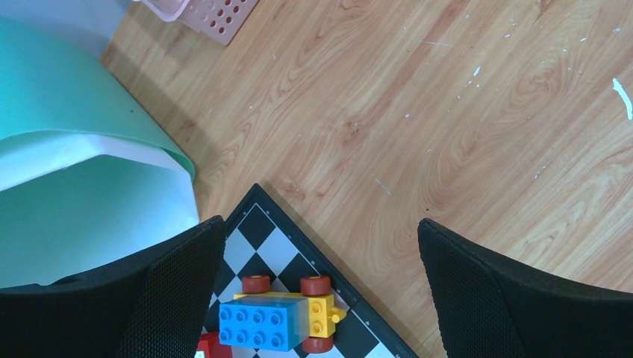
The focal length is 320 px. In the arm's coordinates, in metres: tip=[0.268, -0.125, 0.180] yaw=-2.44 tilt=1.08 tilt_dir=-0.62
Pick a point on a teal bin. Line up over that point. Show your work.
Teal bin: at (98, 201)
Where the gripper would land: (397, 228)
Error right in the image ~ -0.402 m
Error up in the image ~ 0.029 m
Image right, in the arm's axes = (cos(yaw), sin(yaw)) = (cos(-2.44), sin(-2.44)) = (-0.764, -0.645)
Image up, in the arm's axes = (-sin(yaw), cos(yaw)) = (0.645, -0.764)
Move = error right * image right + error up * image up = -0.402 * (-0.764, -0.645) + 0.029 * (0.645, -0.764) = (0.326, 0.237) m
Goal = tip + move = (0.268, -0.125) + (0.326, 0.237) = (0.594, 0.112) m
Distance to move = sqrt(0.326**2 + 0.237**2) = 0.403 m
Lined up before moving (within 0.02 m)? 0.403 >= 0.02, so no
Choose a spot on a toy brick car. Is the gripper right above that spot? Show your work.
Toy brick car: at (271, 321)
Where the gripper would land: (397, 228)
Error right in the image ~ -0.076 m
Error up in the image ~ -0.072 m
Image right, in the arm's axes = (cos(yaw), sin(yaw)) = (cos(-2.44), sin(-2.44)) = (-0.764, -0.645)
Image up, in the arm's axes = (-sin(yaw), cos(yaw)) = (0.645, -0.764)
Move = error right * image right + error up * image up = -0.076 * (-0.764, -0.645) + (-0.072) * (0.645, -0.764) = (0.012, 0.104) m
Goal = tip + move = (0.268, -0.125) + (0.012, 0.104) = (0.280, -0.021) m
Distance to move = sqrt(0.012**2 + 0.104**2) = 0.105 m
Lined up (within 0.02 m)? 0.105 >= 0.02, so no
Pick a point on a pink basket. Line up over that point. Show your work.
Pink basket: at (214, 16)
Where the gripper would land: (397, 228)
Error right in the image ~ -0.191 m
Error up in the image ~ 0.233 m
Image right, in the arm's axes = (cos(yaw), sin(yaw)) = (cos(-2.44), sin(-2.44)) = (-0.764, -0.645)
Image up, in the arm's axes = (-sin(yaw), cos(yaw)) = (0.645, -0.764)
Move = error right * image right + error up * image up = -0.191 * (-0.764, -0.645) + 0.233 * (0.645, -0.764) = (0.296, -0.055) m
Goal = tip + move = (0.268, -0.125) + (0.296, -0.055) = (0.564, -0.180) m
Distance to move = sqrt(0.296**2 + (-0.055)**2) = 0.301 m
Lined up before moving (within 0.02 m)? 0.301 >= 0.02, so no
